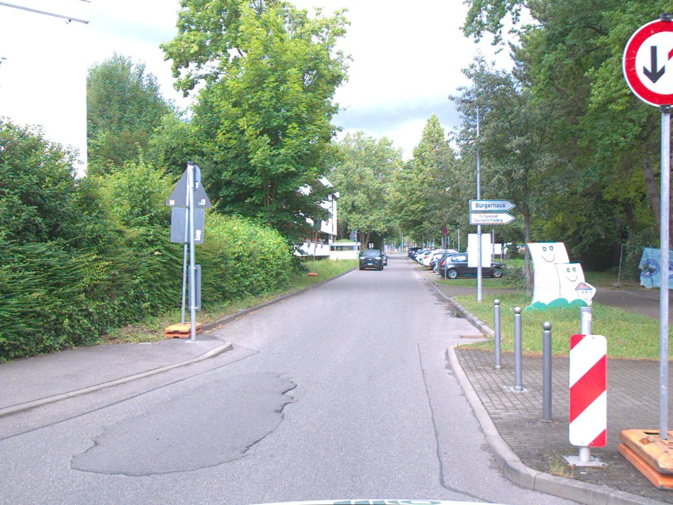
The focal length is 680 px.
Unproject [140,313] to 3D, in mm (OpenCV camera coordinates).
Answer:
(-3703, 1105, 12927)

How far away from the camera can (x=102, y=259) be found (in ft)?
36.9

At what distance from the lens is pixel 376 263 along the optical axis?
59.5 m

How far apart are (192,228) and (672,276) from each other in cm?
2690

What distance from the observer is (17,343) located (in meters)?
9.53

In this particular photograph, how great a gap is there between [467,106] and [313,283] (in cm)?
1287

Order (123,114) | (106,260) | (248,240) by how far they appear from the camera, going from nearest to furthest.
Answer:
(106,260), (248,240), (123,114)

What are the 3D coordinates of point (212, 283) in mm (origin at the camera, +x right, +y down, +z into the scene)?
(-2883, 681, 15832)

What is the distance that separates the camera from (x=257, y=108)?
27432 mm

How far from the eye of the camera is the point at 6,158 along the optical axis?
9.86 meters

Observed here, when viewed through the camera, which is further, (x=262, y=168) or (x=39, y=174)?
(x=262, y=168)

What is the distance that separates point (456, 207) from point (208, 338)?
22.8 metres

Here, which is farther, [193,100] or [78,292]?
[193,100]

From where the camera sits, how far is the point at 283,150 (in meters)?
27.7

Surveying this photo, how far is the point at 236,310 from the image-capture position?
16.8 m

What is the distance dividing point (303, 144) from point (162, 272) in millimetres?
13295

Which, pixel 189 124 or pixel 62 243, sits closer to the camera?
pixel 62 243

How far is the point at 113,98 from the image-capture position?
3196cm

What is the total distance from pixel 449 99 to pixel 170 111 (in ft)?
44.1

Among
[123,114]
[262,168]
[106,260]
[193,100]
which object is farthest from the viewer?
[123,114]

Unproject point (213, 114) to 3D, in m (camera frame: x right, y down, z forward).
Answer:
(-5.27, -5.66, 29.25)

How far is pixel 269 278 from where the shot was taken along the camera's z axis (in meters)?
22.3

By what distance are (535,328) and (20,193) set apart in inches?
374
